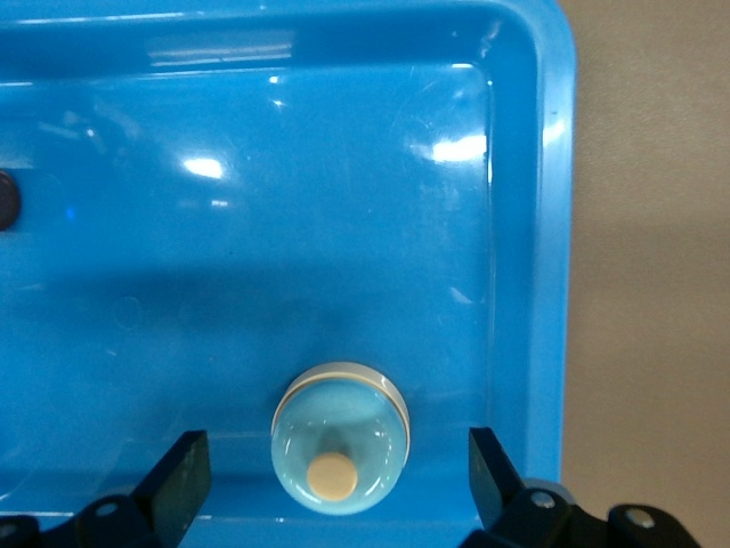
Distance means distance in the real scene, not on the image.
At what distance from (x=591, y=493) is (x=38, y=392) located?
280 mm

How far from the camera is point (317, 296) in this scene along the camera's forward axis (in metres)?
0.205

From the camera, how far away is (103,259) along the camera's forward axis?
208mm

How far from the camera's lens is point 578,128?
191 millimetres

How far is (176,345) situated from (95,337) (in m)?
0.041

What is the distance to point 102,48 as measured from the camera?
0.179 meters

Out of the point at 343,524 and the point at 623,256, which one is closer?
the point at 623,256

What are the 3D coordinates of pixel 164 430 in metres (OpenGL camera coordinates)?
(-0.102, -0.078, -0.220)

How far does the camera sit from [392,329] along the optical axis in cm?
20.5

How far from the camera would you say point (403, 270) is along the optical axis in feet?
0.658

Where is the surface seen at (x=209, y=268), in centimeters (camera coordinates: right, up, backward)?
(-7.4, 0.3, -20.6)

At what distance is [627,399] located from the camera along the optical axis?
0.678 ft

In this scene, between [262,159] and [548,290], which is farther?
[262,159]

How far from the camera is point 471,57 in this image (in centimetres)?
18.2

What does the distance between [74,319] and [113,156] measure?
81 mm

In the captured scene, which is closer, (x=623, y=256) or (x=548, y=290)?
(x=548, y=290)

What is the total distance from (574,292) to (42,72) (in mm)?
257

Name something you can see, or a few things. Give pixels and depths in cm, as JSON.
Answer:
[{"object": "blue bell", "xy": [341, 436], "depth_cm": 17.8}]
